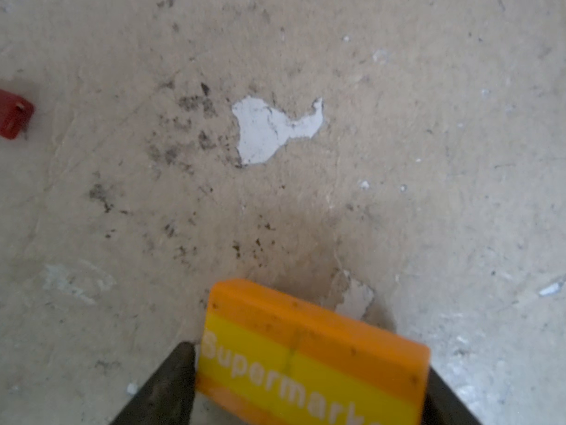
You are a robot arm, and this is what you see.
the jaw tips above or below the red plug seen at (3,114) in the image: below
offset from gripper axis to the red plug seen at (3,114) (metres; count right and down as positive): (-0.091, -0.062)
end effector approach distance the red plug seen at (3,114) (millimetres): 38
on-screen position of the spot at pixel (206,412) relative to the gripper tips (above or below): below
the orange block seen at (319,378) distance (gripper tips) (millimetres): 23
